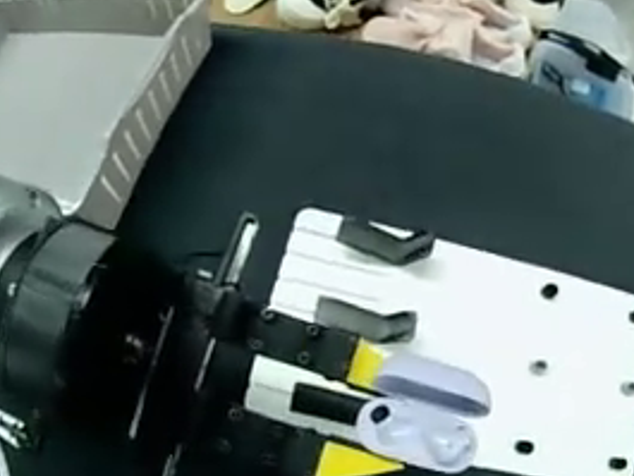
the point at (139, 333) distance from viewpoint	17 cm
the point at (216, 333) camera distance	20 cm
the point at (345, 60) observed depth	46 cm
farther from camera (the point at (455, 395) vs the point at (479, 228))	the point at (479, 228)
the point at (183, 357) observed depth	20 cm
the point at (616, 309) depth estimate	35 cm
